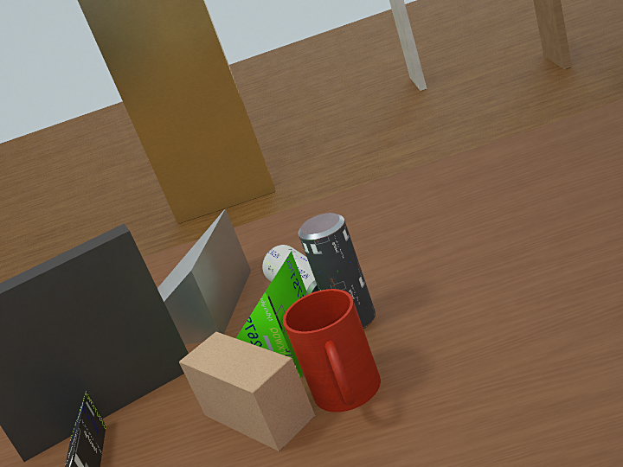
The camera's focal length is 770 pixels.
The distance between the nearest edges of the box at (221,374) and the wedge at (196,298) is 110mm.
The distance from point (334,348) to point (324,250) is 144mm.
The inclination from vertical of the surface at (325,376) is 0°.
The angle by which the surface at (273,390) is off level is 90°.
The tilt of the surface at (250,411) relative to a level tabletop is 90°.
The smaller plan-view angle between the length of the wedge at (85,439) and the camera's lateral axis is 81°.
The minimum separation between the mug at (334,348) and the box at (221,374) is 10mm.
